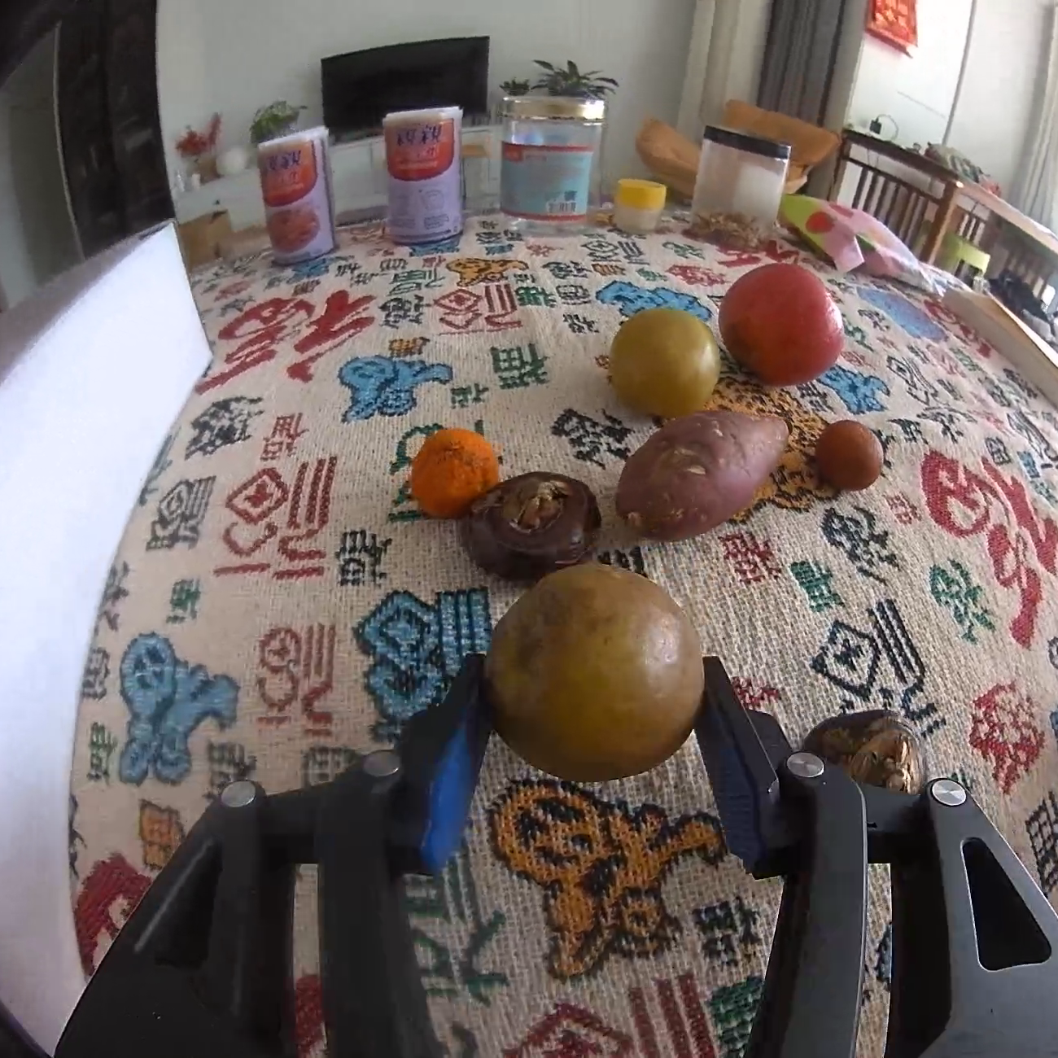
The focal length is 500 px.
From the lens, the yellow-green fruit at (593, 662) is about 8.4 cm away.
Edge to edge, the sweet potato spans 3.7 cm.
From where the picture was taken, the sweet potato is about 15.3 cm away.
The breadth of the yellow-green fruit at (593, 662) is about 4.1 cm.
